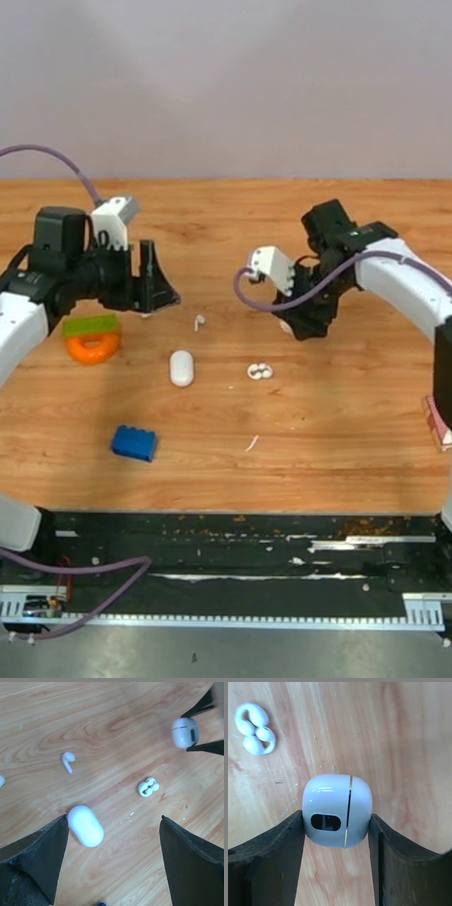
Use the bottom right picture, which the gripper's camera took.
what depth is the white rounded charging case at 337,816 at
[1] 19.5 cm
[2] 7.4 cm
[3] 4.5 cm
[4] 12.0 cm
[4] 12.0 cm
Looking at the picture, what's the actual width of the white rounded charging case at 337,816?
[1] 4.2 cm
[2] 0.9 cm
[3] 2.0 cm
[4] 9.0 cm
[1] 4.2 cm
